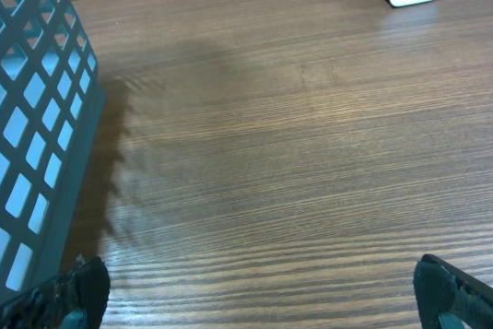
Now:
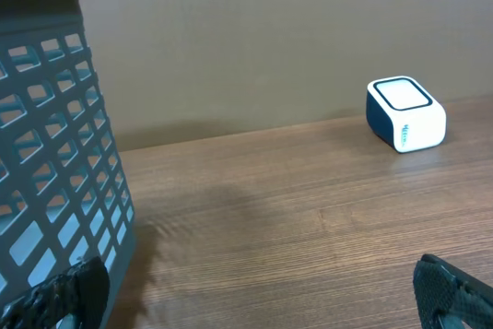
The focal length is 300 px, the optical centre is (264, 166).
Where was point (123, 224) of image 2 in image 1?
[84, 72]
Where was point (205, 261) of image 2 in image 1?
[179, 113]
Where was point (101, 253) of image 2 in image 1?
[64, 98]
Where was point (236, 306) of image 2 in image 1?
[212, 153]
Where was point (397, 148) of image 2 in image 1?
[392, 2]
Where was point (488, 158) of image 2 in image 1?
[487, 15]
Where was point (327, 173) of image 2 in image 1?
[311, 28]
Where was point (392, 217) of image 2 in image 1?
[374, 73]
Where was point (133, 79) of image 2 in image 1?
out of view
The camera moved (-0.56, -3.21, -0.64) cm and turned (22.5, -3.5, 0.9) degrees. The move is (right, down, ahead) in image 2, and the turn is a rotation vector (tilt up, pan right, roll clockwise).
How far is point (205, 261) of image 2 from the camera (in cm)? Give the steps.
Same point in image 1: (179, 113)
Lens distortion: small
Corrected for the turn = (179, 113) rotated by (-22.5, 3.5, -0.9) degrees = (198, 234)
Shift in y = 234 - 261 = -27 px
Pixels from centre = 234 - 166 = 68 px
Depth = (focal length · move down - pixels from centre · move ahead) / shift = (300 · (-3.21) - 68 · (-0.64)) / (-27) = (-963 - (-43.52)) / (-27) = -919.48 / (-27) = 34.1 cm
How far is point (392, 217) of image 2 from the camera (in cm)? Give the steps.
Same point in image 1: (374, 73)
Lens distortion: small
Corrected for the turn = (374, 73) rotated by (-22.5, 3.5, -0.9) degrees = (390, 191)
Shift in y = 191 - 217 = -26 px
Pixels from centre = 191 - 166 = 25 px
Depth = (focal length · move down - pixels from centre · move ahead) / shift = (300 · (-3.21) - 25 · (-0.64)) / (-26) = (-963 - (-16)) / (-26) = -947 / (-26) = 36.4 cm
